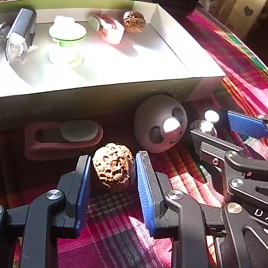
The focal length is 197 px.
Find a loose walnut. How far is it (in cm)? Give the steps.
Pixel: (113, 166)
Endpoints: (111, 142), (115, 191)
Apparent size = √((115 - 111)² + (191 - 142)²) = 49 px
Physical size ≈ 2.9 cm
Depth = focal length · physical size / apparent size = 197 · 2.9 / 49 = 11.7 cm
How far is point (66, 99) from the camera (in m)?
0.119
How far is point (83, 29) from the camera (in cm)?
16.8
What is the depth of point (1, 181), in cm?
10.5
